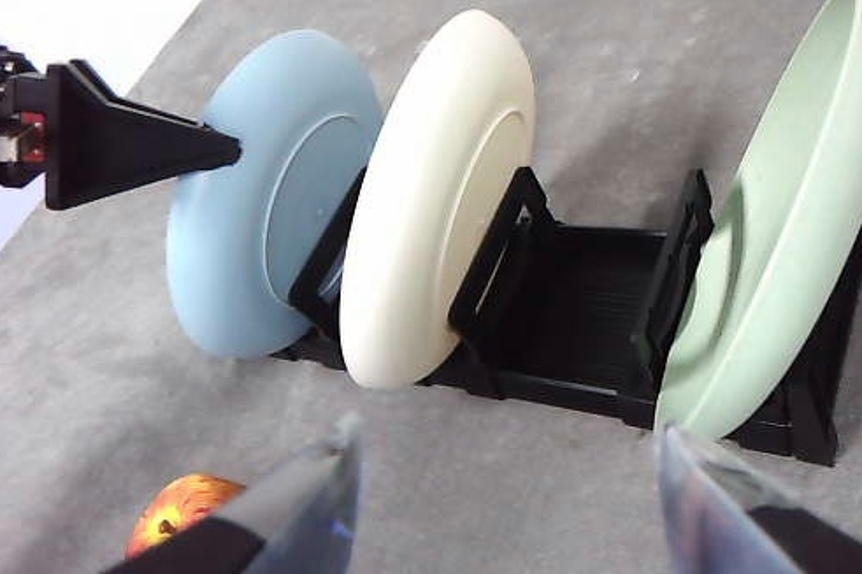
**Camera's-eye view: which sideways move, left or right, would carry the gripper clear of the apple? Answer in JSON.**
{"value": "right"}

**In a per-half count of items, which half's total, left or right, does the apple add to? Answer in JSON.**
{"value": "left"}

